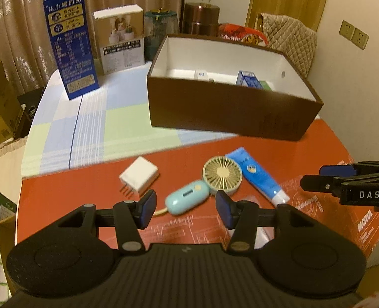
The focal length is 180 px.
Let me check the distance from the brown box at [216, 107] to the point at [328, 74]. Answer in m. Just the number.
0.887
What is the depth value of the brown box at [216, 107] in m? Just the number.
0.317
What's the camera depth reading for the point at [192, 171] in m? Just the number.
0.317
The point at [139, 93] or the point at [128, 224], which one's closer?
point at [128, 224]
